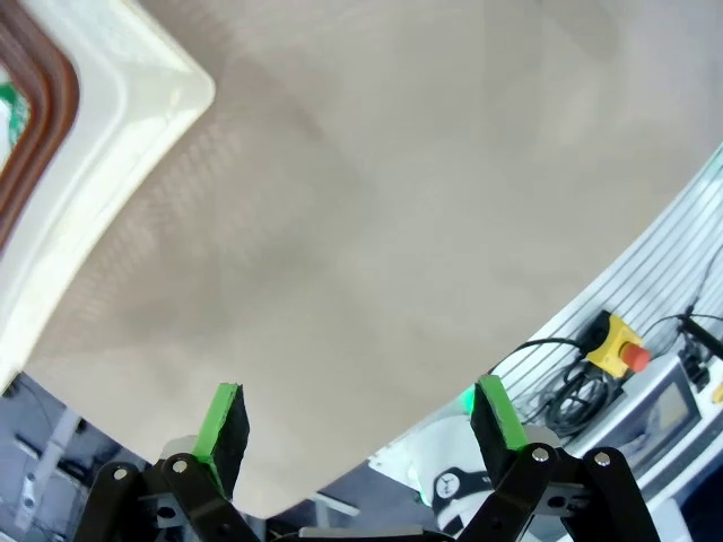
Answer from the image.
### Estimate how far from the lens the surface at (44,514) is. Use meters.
~1.727 m

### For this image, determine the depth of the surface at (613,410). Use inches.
~24.3 in

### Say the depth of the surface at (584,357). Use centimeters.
~58.6 cm

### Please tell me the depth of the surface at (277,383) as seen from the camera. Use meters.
~0.386 m

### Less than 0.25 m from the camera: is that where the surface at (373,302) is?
no

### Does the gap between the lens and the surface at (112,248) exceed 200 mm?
yes

